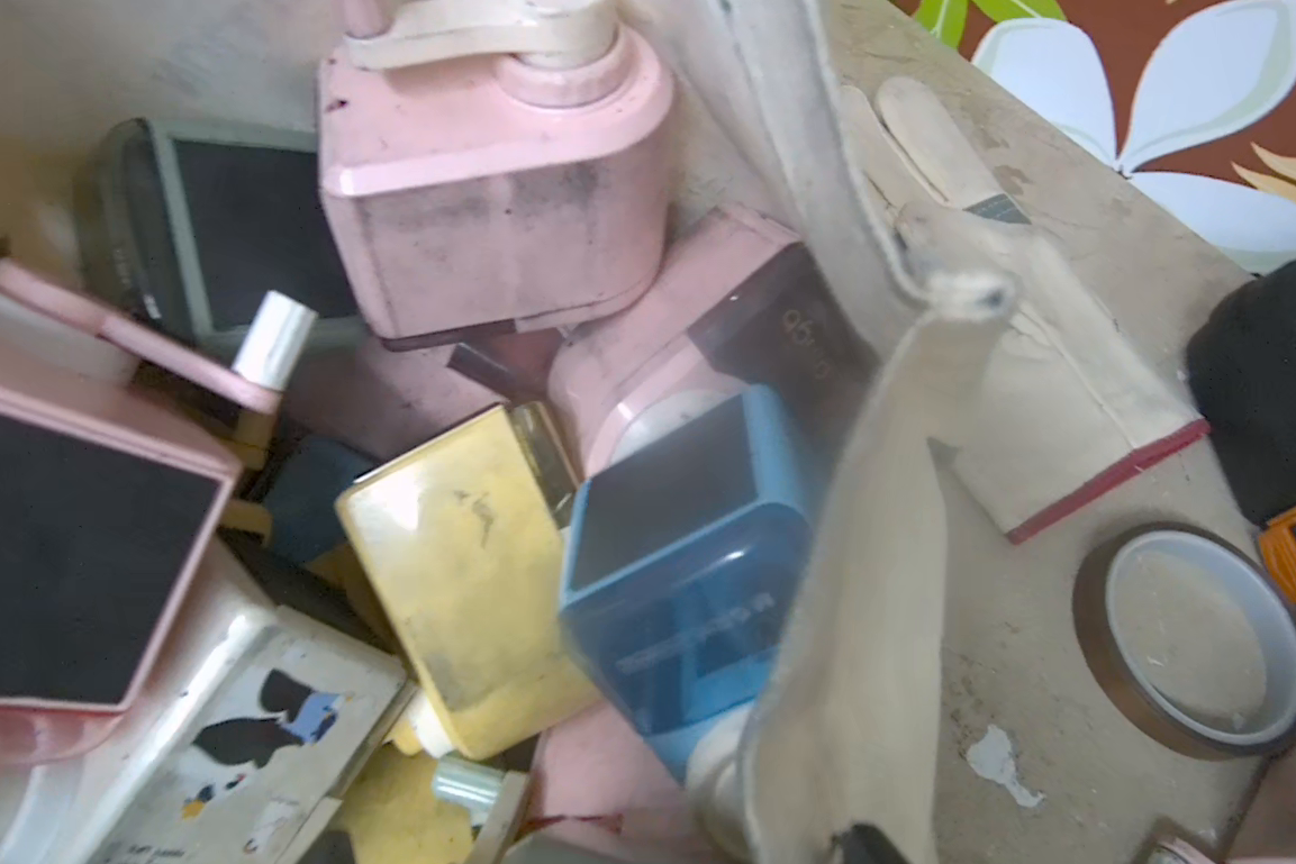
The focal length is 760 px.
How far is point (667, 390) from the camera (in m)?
0.197
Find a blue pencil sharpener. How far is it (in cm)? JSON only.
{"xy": [691, 526], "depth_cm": 15.0}
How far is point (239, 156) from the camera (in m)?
0.185
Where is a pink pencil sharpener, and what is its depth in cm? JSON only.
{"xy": [497, 100], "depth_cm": 17.4}
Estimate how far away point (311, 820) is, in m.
0.183
